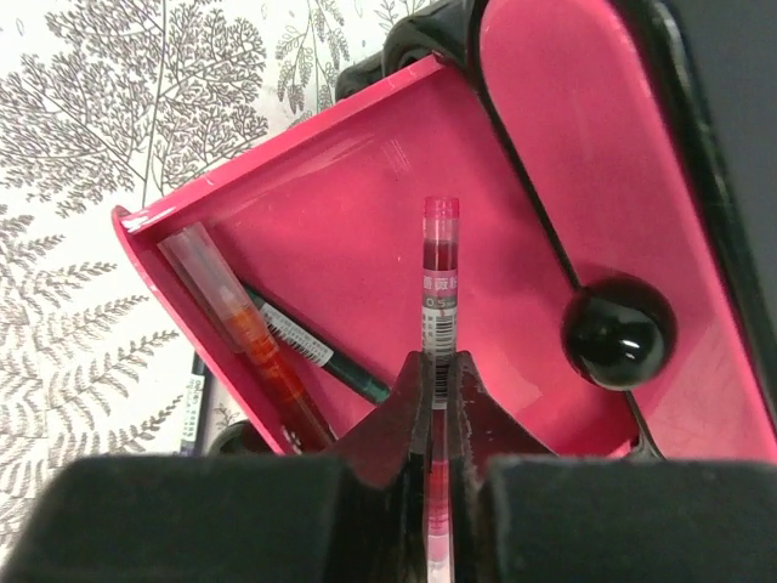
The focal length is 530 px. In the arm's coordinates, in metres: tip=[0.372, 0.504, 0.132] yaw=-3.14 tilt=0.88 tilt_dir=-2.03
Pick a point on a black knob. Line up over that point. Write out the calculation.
Black knob: pixel (618, 322)
Where the gripper would land: (373, 332)
Gap right in the image: about 0.034 m
Gap up in the image: about 0.013 m
Image right, in the arm's axes = (cos(yaw), sin(yaw)) = (cos(-3.14), sin(-3.14)) = (-1.000, -0.002)
Image up, in the arm's axes = (-sin(yaw), cos(yaw)) = (0.002, -1.000)
Move = gap right * image right + gap up * image up = 0.034 * (-1.000, -0.002) + 0.013 * (0.002, -1.000) = (-0.034, -0.013) m
Target = tip + move = (0.372, 0.504) + (-0.034, -0.013) = (0.338, 0.491) m
Distance to move = sqrt((-0.034)^2 + (-0.013)^2) = 0.036 m
Lined up already (within 0.02 m)? 0.036 >= 0.02, so no
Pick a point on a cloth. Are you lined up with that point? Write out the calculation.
Cloth: pixel (100, 96)
Where the gripper would land: (373, 332)
Gap right in the image: about -0.089 m
Gap up in the image: about 0.091 m
Image right, in the arm's axes = (cos(yaw), sin(yaw)) = (cos(-3.14), sin(-3.14)) = (-1.000, -0.002)
Image up, in the arm's axes = (-sin(yaw), cos(yaw)) = (0.002, -1.000)
Move = gap right * image right + gap up * image up = -0.089 * (-1.000, -0.002) + 0.091 * (0.002, -1.000) = (0.089, -0.091) m
Target = tip + move = (0.372, 0.504) + (0.089, -0.091) = (0.461, 0.413) m
Distance to move = sqrt(0.089^2 + (-0.091)^2) = 0.127 m
Lined up (within 0.02 m)? 0.127 >= 0.02, so no
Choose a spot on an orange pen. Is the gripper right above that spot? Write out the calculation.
Orange pen: pixel (190, 249)
Where the gripper would land: (373, 332)
Gap right in the image: about -0.062 m
Gap up in the image: about 0.032 m
Image right, in the arm's axes = (cos(yaw), sin(yaw)) = (cos(-3.14), sin(-3.14)) = (-1.000, -0.002)
Image up, in the arm's axes = (-sin(yaw), cos(yaw)) = (0.002, -1.000)
Move = gap right * image right + gap up * image up = -0.062 * (-1.000, -0.002) + 0.032 * (0.002, -1.000) = (0.062, -0.032) m
Target = tip + move = (0.372, 0.504) + (0.062, -0.032) = (0.434, 0.472) m
Distance to move = sqrt(0.062^2 + (-0.032)^2) = 0.070 m
Lined up (within 0.02 m)? 0.070 >= 0.02, so no
